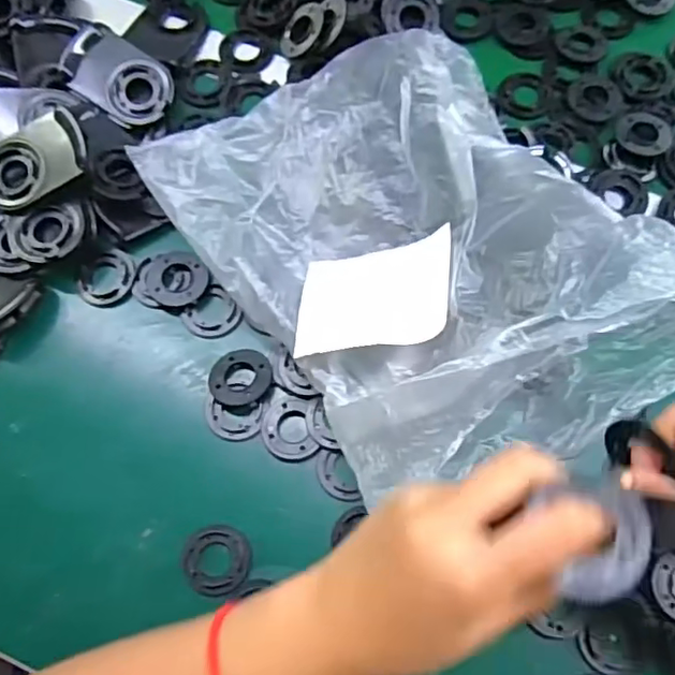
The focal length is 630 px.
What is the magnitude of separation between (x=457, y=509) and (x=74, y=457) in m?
0.310

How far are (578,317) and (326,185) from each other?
21.3cm

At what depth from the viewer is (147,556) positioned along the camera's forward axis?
403 mm

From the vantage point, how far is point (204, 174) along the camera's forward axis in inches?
17.10

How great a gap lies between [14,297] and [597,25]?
1.688 ft

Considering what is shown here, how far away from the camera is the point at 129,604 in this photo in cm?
39.0

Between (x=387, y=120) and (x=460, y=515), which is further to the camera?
(x=387, y=120)

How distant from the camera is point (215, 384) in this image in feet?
1.433

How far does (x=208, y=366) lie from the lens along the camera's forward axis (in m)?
0.450

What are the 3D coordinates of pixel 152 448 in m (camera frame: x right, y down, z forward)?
(-0.127, 0.079, 0.432)

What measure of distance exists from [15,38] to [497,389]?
0.468m

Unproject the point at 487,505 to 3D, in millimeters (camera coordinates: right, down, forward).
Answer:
(56, 63, 225)

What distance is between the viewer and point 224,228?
0.431 metres

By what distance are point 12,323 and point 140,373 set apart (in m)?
0.100

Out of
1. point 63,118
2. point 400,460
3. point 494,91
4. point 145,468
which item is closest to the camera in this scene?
point 400,460

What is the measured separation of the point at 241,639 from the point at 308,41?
17.92 inches

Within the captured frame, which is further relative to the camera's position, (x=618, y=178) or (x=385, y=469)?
(x=618, y=178)

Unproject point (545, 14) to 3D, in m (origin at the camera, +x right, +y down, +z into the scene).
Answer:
(0.176, -0.266, 0.551)

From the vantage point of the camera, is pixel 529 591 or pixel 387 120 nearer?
pixel 529 591

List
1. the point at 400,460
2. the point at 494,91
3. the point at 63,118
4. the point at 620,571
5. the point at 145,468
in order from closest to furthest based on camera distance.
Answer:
the point at 620,571 < the point at 400,460 < the point at 145,468 < the point at 63,118 < the point at 494,91

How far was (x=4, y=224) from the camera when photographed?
479 mm

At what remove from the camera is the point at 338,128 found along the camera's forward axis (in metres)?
0.436

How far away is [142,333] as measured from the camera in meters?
0.463
